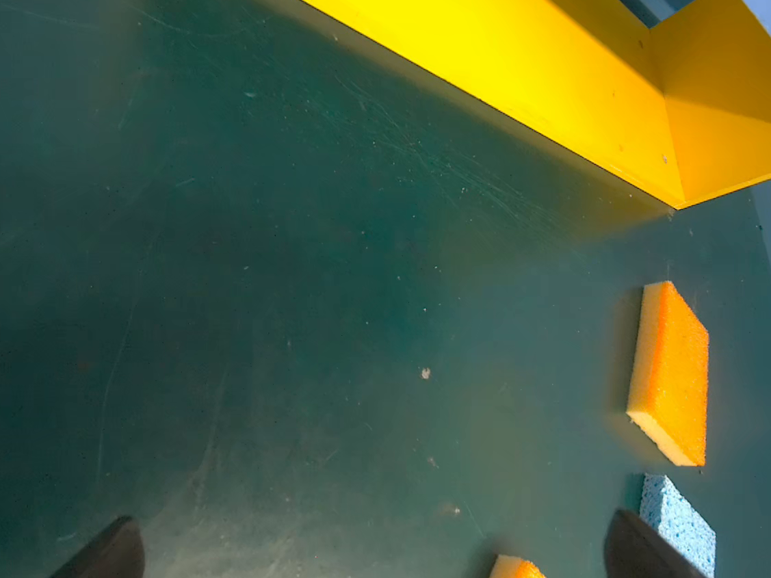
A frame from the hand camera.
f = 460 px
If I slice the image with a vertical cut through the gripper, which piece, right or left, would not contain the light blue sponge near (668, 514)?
left
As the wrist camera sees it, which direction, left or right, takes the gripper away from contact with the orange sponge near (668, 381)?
left
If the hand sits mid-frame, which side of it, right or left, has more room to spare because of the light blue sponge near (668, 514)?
left
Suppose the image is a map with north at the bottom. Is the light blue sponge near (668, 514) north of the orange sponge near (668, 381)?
yes
